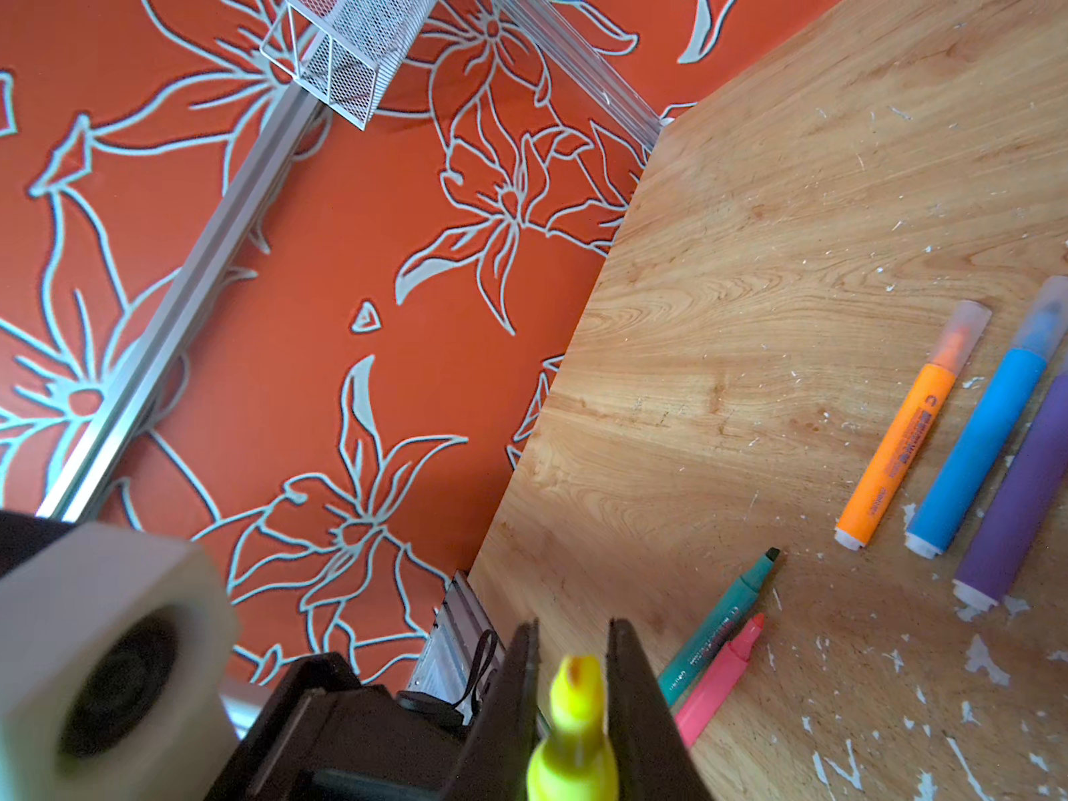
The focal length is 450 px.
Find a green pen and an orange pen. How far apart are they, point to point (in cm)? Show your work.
Green pen: pixel (733, 607), depth: about 26.6 cm
Orange pen: pixel (912, 424), depth: about 22.7 cm
Gap in the image plane: about 13.0 cm
Depth gap = 26.6 - 22.7 = 3.9 cm
Straight-line distance = sqrt(gap in the image plane^2 + depth gap^2) = sqrt(13.0^2 + 3.9^2) = 13.6 cm
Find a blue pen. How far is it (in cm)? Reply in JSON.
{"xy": [970, 462], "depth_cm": 20.2}
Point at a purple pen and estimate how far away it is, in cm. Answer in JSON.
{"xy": [1040, 465], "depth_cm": 18.3}
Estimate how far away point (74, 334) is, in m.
0.459
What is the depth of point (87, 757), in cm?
7.1
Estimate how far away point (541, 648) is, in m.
0.419
